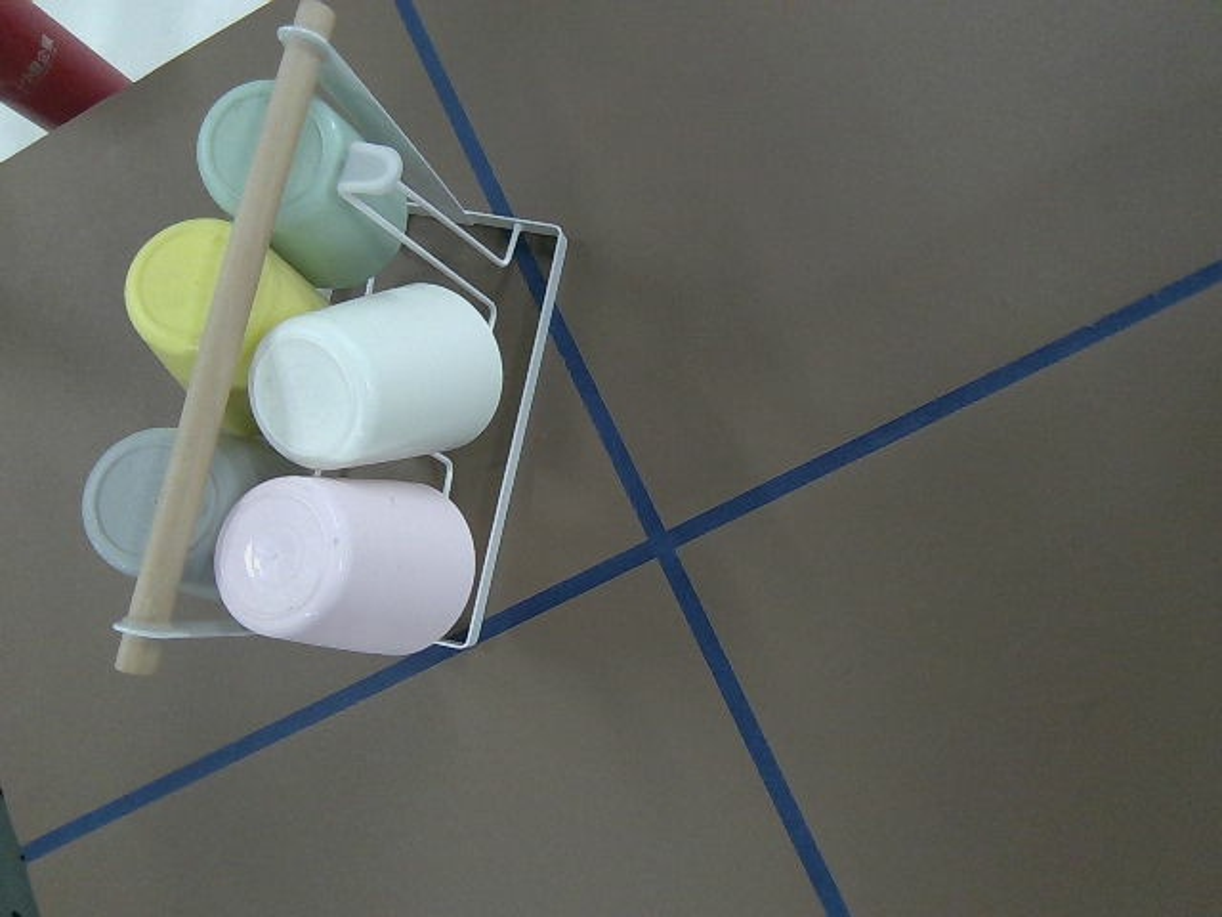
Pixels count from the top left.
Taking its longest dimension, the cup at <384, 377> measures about 10.2 cm.
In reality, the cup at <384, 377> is 6.3 cm wide.
